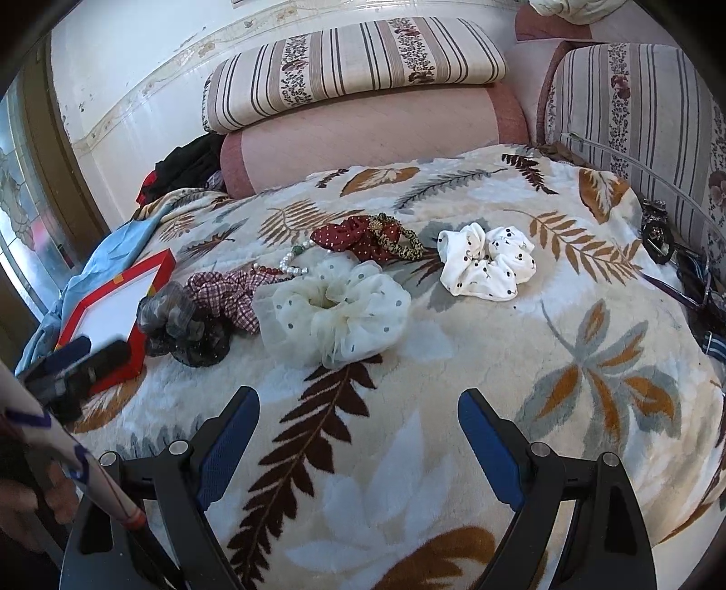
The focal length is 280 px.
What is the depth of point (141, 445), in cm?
16.5
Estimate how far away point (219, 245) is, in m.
0.400
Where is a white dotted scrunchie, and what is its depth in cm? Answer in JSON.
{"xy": [485, 261], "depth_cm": 20.5}
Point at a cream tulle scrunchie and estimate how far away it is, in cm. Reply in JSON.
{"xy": [336, 309], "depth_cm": 19.9}
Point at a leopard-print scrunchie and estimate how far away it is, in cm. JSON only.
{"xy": [399, 240], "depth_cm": 28.0}
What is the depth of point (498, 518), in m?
0.102
